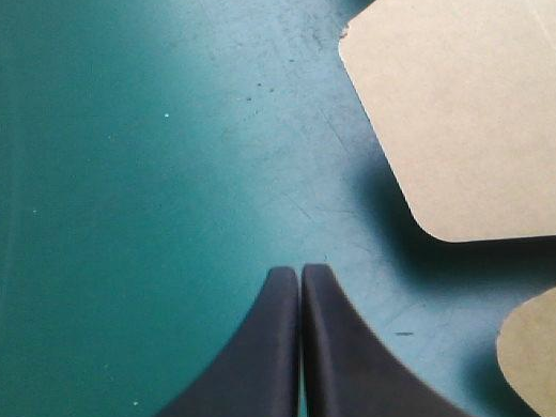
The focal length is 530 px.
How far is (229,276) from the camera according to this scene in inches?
11.70

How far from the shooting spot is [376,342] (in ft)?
0.28

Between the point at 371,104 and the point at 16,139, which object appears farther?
the point at 16,139

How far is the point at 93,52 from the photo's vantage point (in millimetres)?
369

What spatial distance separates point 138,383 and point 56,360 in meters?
0.05

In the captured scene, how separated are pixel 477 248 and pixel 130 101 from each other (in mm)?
234

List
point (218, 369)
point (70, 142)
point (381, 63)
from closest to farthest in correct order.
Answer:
point (218, 369) → point (381, 63) → point (70, 142)

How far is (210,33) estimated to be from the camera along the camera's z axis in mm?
365

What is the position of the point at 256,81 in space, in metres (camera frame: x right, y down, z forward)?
(-0.015, -0.084, 0.345)

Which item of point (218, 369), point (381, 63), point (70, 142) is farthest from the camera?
point (70, 142)

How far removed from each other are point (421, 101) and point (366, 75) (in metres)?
0.03

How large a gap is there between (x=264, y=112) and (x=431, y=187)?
0.14 meters

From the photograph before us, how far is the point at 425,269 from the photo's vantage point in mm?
285

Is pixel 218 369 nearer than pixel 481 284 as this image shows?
Yes

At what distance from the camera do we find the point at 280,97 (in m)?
0.34

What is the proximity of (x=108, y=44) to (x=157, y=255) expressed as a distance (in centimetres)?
16.3

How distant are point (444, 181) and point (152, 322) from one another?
0.556ft

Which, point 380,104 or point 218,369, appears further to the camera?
point 380,104

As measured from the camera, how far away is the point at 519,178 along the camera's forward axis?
8.47 inches

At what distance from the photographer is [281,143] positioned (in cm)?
32.5

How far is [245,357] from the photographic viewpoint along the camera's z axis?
8.2 centimetres

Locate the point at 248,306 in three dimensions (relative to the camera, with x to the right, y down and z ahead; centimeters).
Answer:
(-1.6, 5.2, 29.0)

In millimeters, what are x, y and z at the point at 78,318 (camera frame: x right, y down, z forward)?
(-108, 59, 298)
